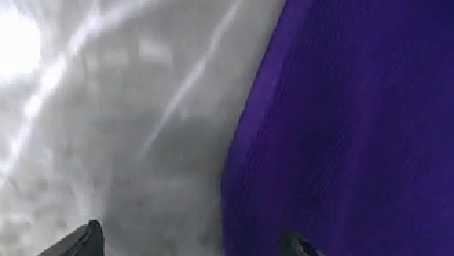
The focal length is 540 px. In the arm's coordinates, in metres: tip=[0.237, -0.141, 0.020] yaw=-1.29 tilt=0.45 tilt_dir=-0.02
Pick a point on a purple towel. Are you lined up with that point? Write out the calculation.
Purple towel: pixel (446, 124)
Where the gripper would land: (184, 216)
Error right in the picture ≈ 0.075 m
Error up in the picture ≈ 0.028 m
Picture right, in the arm's axes = (cos(yaw), sin(yaw)) = (cos(-1.29), sin(-1.29)) = (0.277, -0.961)
Picture up, in the arm's axes = (-sin(yaw), cos(yaw)) = (0.961, 0.277)
Move = error right × picture right + error up × picture up = 0.075 × (0.277, -0.961) + 0.028 × (0.961, 0.277) = (0.048, -0.064) m
Target = tip + move = (0.237, -0.141) + (0.048, -0.064) = (0.285, -0.205) m
Distance to move = √(0.048² + (-0.064)²) = 0.080 m
Lined up (within 0.02 m)? 0.080 ≥ 0.02, so no
